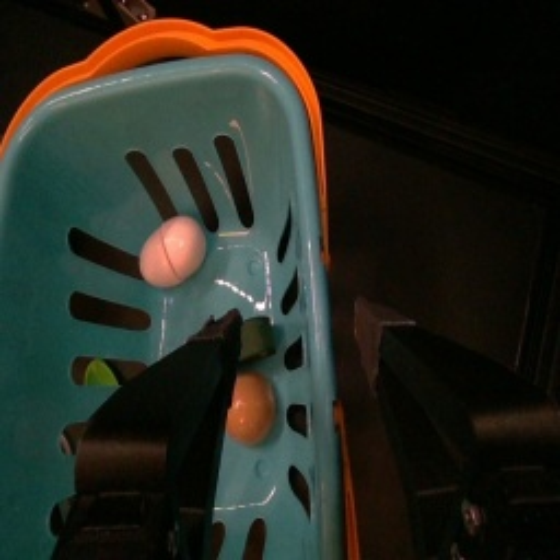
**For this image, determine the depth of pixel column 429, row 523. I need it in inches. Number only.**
3.9

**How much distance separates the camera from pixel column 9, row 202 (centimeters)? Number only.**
19.1

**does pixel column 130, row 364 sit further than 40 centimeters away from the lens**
no

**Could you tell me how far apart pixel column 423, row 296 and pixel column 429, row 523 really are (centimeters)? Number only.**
22.0

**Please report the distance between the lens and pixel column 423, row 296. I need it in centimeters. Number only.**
30.0

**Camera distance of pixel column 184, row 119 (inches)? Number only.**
8.5

